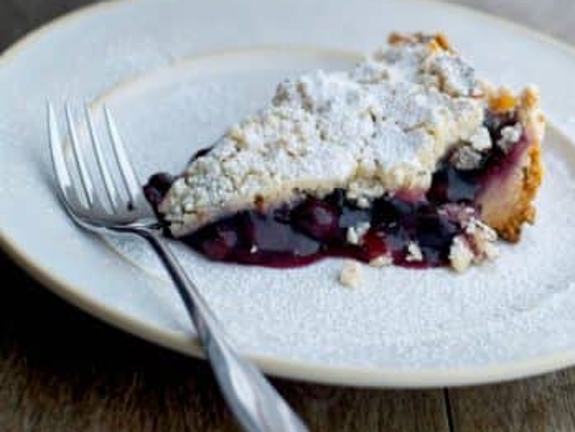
**Question:** How long does the blueberry crumb cake @ [366, 167] measure from end to end?
**Answer:** 12.2cm

